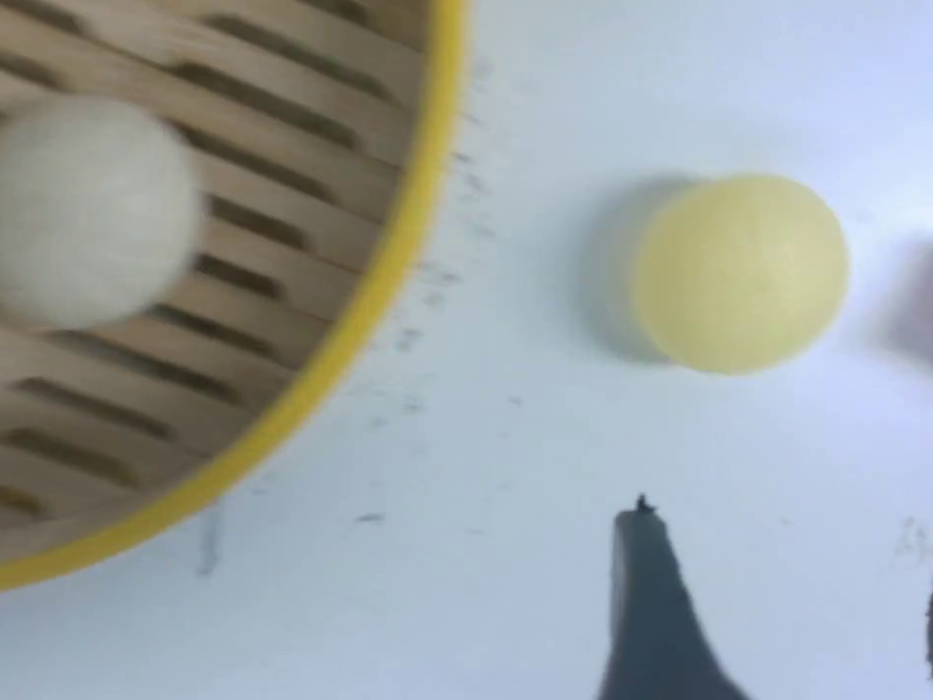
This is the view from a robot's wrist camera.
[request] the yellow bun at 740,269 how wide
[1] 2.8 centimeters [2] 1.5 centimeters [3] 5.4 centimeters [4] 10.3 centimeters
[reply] [3]
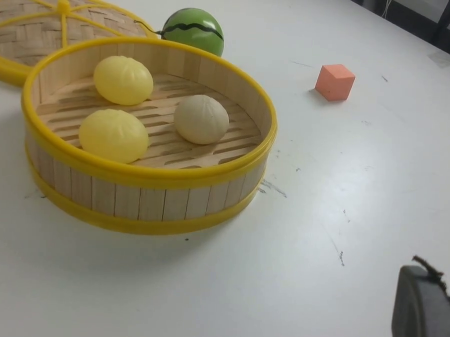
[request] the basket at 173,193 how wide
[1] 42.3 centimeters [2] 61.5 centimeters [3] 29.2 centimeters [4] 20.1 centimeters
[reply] [4]
